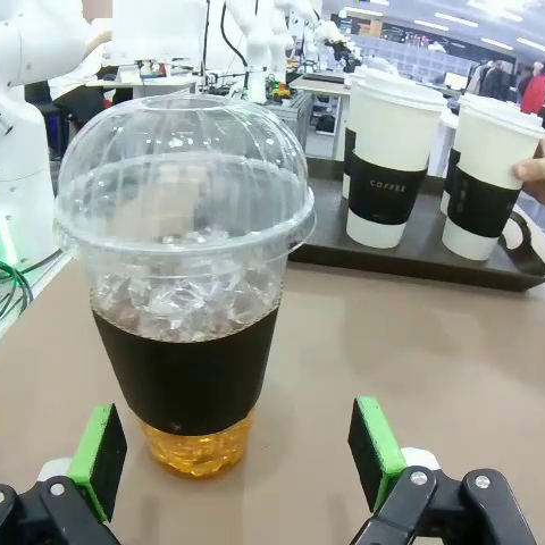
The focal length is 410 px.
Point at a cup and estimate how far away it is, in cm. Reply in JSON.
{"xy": [399, 114], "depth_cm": 33.2}
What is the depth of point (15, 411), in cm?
21.1
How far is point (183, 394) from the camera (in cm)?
14.5
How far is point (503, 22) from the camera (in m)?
4.148
